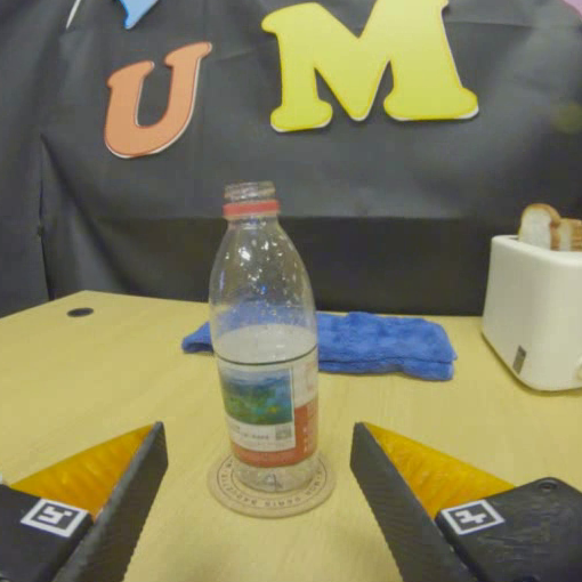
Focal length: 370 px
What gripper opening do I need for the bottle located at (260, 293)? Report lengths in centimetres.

6.2 centimetres.

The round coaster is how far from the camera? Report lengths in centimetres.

21.3 centimetres.

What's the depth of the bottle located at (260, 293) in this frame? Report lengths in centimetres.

20.5 centimetres.

